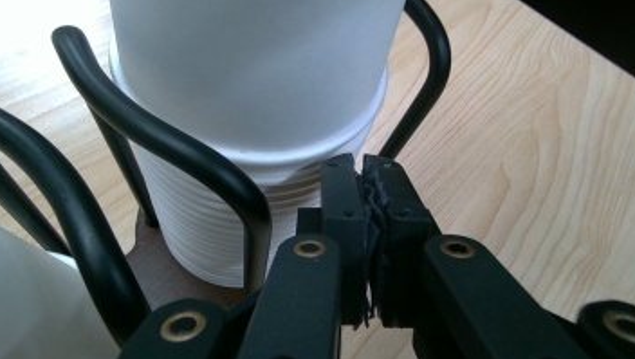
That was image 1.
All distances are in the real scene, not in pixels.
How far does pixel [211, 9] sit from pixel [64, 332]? Approximately 7.3 cm.
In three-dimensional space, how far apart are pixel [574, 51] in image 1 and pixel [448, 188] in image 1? Approximately 22.6 cm.
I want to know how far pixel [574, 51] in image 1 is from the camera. Approximately 35.5 cm.
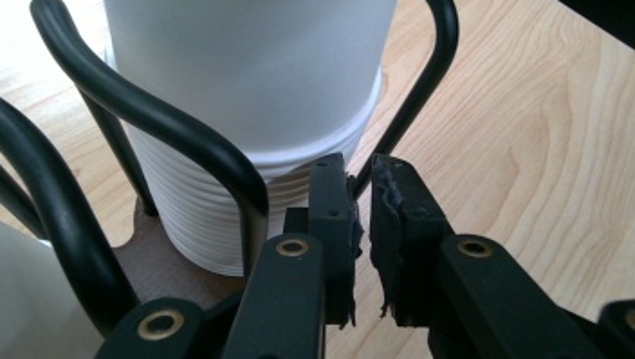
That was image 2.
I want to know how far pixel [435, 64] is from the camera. Approximately 11.3 cm.
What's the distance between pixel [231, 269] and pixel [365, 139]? Approximately 11.6 cm.
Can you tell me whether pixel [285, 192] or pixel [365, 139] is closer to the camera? Pixel [285, 192].
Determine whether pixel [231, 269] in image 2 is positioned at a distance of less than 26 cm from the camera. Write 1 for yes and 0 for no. 1
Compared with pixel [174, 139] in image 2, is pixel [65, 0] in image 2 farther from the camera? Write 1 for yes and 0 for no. 1
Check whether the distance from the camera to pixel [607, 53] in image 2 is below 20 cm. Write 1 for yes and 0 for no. 0
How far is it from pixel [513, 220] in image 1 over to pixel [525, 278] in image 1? Approximately 3.7 cm.
